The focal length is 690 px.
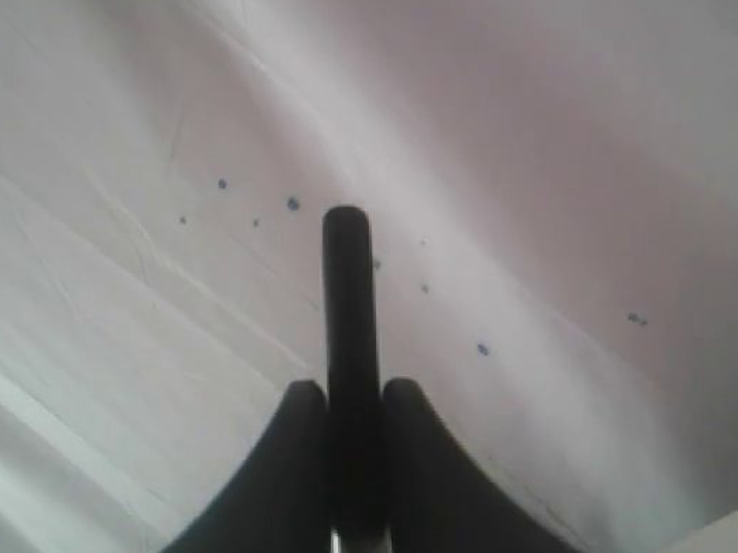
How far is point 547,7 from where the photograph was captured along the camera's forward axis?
39.8cm

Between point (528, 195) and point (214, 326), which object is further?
point (214, 326)

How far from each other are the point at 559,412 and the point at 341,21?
0.326 m

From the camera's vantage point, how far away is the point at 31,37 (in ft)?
1.862

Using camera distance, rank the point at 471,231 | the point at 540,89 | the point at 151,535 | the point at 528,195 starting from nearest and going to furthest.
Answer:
1. the point at 540,89
2. the point at 528,195
3. the point at 471,231
4. the point at 151,535

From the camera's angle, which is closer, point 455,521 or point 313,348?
point 455,521

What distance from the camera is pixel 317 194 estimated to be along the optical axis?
0.533 meters

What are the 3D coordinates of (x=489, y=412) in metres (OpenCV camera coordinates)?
(0.097, 0.109, 0.572)

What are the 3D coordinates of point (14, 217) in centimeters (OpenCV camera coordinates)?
(-35.6, -6.0, 69.0)

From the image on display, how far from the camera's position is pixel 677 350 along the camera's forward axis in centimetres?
47.3

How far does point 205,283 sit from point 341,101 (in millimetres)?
234

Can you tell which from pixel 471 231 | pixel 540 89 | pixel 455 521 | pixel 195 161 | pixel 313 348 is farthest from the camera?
pixel 313 348

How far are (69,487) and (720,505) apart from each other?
0.758 m

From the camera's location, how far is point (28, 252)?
0.708 meters

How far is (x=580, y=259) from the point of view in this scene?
1.535 ft

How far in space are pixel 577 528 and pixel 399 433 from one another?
0.555 meters

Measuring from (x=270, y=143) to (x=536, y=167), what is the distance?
20.0 cm

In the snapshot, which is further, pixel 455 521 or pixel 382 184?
pixel 382 184

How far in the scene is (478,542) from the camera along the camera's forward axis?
7.2 cm

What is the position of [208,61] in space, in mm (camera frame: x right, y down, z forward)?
(-119, -160, 510)

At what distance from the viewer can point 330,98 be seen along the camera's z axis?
0.483 m

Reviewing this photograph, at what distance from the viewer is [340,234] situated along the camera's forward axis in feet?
0.410

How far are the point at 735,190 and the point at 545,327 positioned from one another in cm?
15.3
